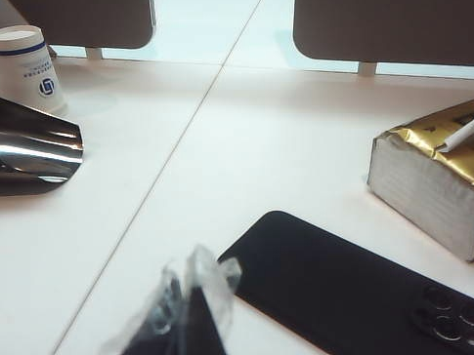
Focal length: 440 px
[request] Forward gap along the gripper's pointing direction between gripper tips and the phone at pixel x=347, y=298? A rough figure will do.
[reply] About 12 cm
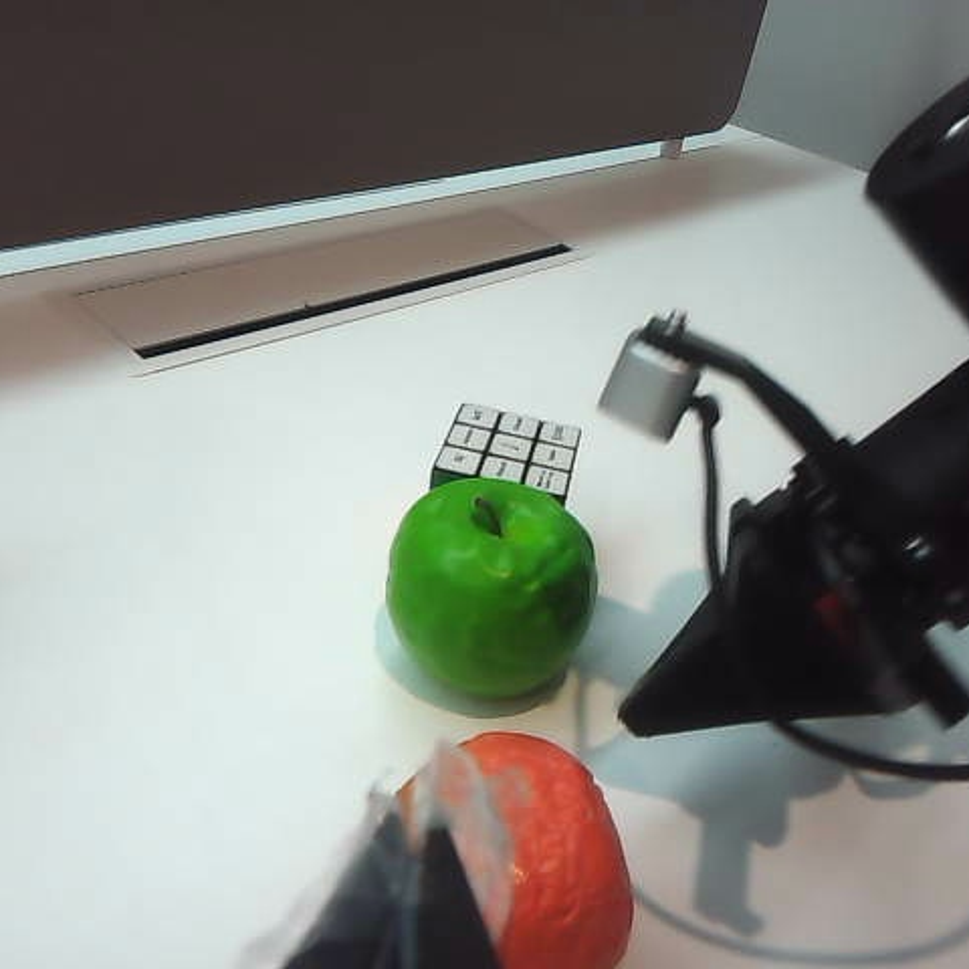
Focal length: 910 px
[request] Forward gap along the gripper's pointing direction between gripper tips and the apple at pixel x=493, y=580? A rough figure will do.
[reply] About 20 cm
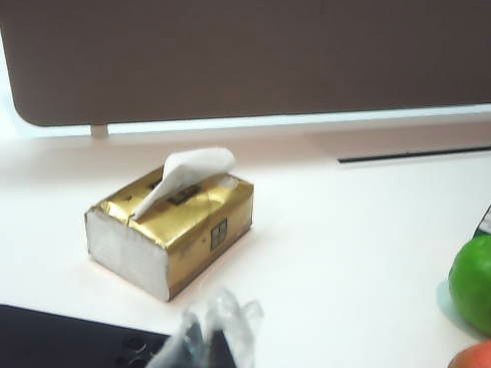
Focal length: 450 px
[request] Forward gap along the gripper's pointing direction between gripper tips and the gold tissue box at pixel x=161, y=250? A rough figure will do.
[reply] About 22 cm
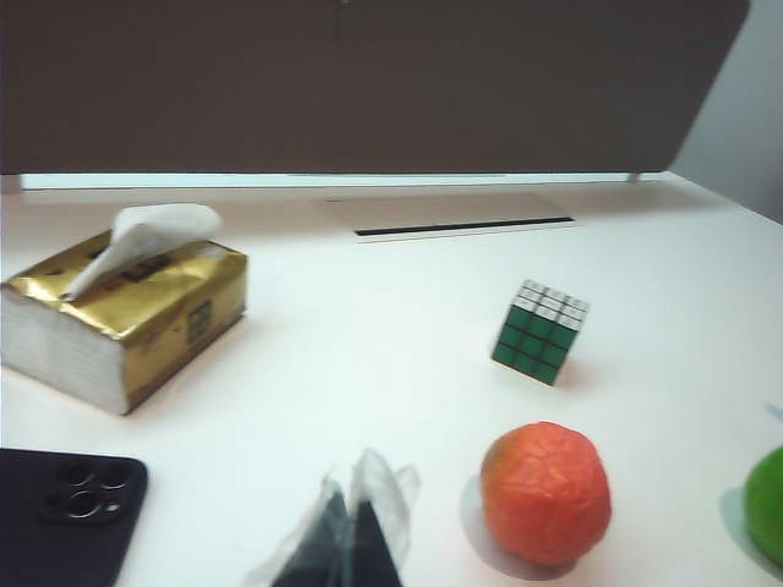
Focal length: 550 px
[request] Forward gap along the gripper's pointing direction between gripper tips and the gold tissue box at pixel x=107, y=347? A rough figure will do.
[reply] About 20 cm
